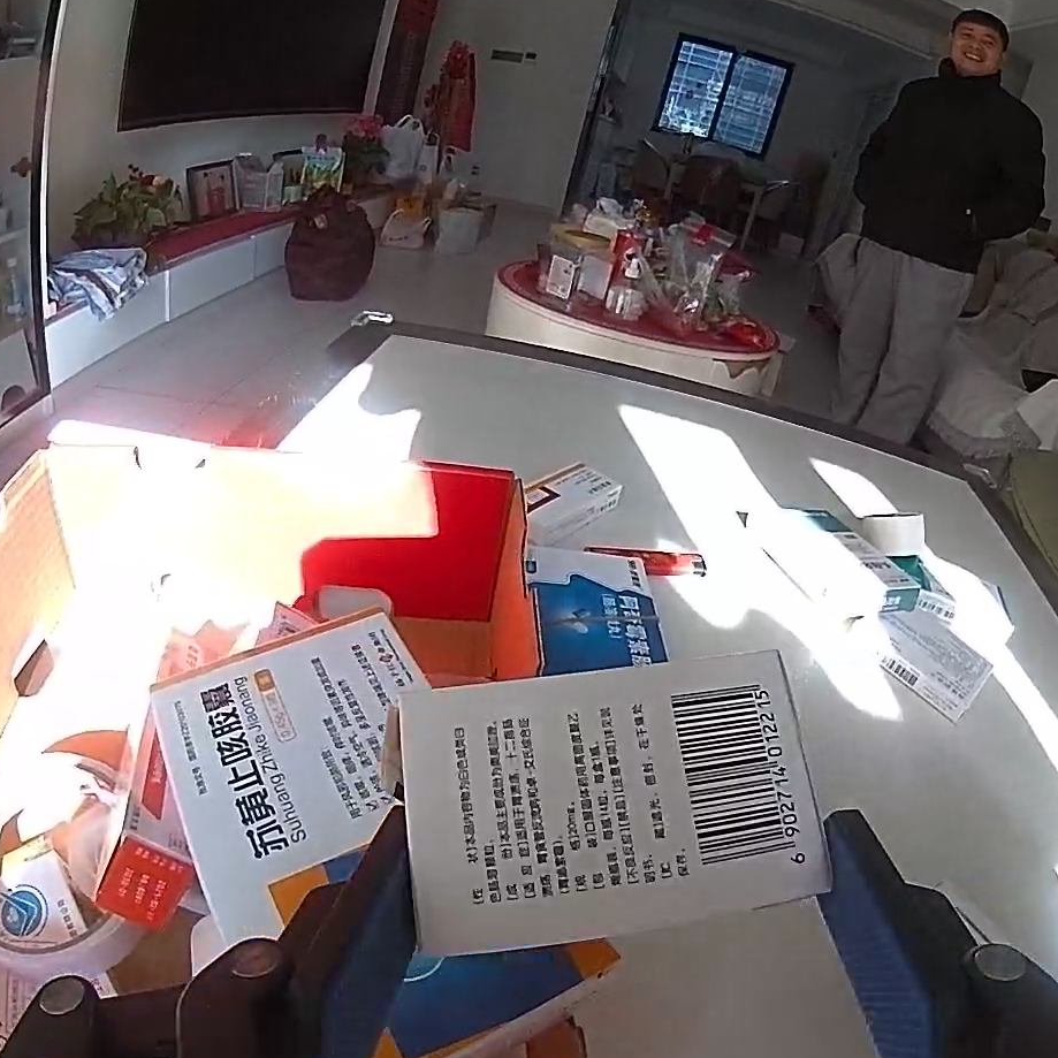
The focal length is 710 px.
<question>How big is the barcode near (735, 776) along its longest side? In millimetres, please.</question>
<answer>26mm</answer>
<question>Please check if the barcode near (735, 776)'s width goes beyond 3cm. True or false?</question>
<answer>false</answer>
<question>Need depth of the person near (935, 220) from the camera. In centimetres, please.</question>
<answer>146cm</answer>
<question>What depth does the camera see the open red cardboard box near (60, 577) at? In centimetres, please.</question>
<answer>28cm</answer>
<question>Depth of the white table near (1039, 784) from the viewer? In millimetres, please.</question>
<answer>375mm</answer>
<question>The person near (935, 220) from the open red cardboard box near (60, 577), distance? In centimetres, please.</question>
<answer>191cm</answer>
